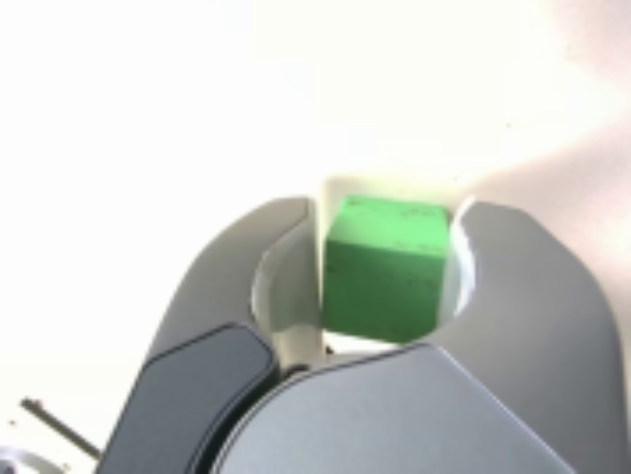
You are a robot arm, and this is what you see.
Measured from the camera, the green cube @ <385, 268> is 12.0 cm away.
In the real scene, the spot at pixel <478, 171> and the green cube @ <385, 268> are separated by 5.5 cm, point to point.
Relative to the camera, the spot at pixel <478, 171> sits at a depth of 14.0 cm.
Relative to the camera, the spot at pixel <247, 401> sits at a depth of 6.3 cm.
